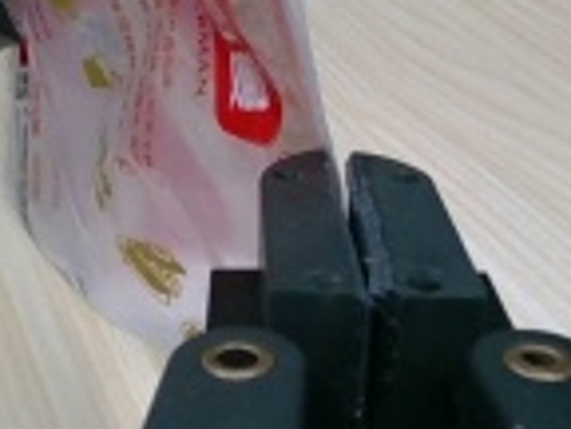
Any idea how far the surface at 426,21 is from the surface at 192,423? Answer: 44.3 cm.
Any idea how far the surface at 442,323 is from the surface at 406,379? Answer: 0.6 cm.
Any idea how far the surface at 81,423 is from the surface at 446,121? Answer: 22.2 cm.
